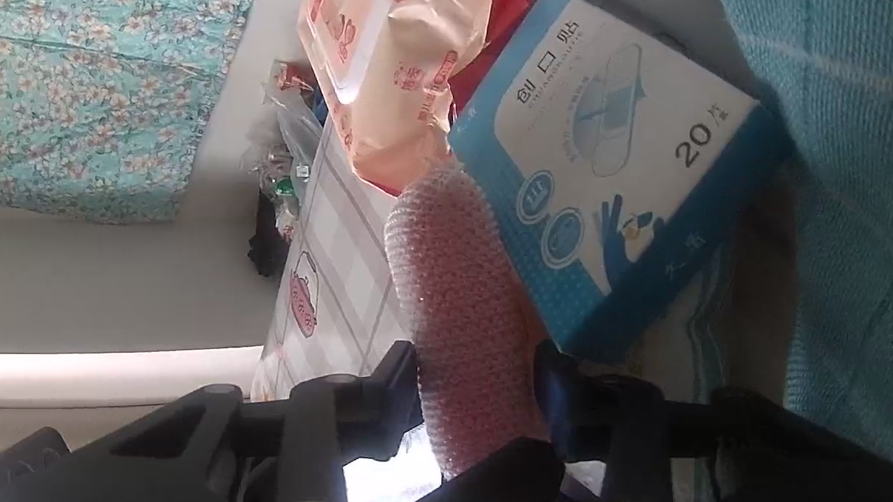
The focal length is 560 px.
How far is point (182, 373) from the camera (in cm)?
171.5
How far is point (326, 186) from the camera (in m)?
0.37
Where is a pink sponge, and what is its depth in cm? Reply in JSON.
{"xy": [458, 289], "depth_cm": 12.6}
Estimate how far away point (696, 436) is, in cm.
8.1
